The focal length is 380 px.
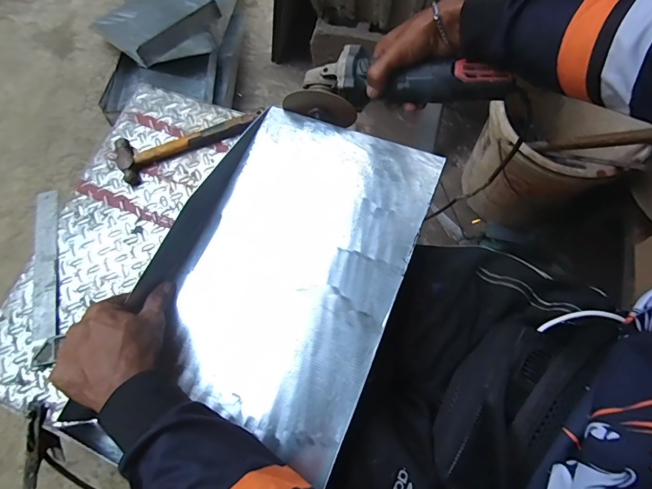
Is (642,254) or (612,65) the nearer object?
(612,65)

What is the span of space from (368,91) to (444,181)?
622mm

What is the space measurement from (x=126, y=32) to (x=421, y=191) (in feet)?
3.64

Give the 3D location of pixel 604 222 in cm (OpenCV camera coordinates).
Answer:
(65.1, -5.1, 89.1)

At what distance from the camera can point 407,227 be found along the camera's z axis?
1.495 feet

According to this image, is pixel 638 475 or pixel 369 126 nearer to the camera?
pixel 638 475

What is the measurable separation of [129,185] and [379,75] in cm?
56.1

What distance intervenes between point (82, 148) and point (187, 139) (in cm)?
60.0

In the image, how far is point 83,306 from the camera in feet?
2.29

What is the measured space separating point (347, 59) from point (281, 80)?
0.78 metres

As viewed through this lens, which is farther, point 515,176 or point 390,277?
point 515,176

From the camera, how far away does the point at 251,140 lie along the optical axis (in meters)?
0.52

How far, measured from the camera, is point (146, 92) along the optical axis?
834 millimetres

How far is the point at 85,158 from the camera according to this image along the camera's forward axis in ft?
3.78

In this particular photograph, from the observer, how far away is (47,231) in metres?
0.75

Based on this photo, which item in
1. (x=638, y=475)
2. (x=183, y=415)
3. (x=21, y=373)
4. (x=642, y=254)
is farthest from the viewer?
(x=642, y=254)

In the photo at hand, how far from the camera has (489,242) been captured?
978 millimetres

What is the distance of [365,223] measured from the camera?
46.4 cm

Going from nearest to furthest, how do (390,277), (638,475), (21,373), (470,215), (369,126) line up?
1. (638,475)
2. (390,277)
3. (21,373)
4. (470,215)
5. (369,126)

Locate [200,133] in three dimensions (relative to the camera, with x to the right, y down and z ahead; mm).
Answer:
(-259, -228, 782)

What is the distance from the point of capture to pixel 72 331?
37.0cm

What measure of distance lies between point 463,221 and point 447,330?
0.65 metres

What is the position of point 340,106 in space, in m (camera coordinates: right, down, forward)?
(0.020, -0.182, 0.502)
